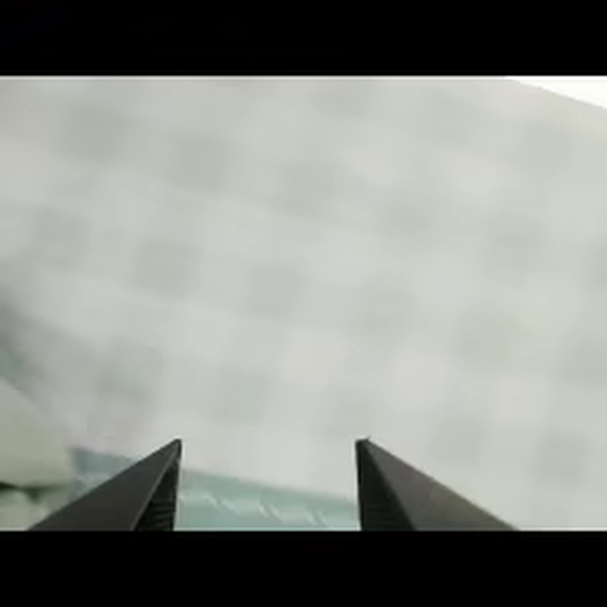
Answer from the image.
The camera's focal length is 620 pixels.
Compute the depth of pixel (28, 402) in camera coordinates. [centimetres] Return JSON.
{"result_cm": 42.9}
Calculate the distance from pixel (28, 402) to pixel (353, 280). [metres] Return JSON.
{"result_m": 0.242}
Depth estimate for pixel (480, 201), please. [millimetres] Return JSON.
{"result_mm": 450}
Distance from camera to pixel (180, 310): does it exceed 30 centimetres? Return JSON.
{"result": true}
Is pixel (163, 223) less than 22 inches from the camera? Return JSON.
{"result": true}
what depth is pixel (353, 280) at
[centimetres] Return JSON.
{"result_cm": 44.3}
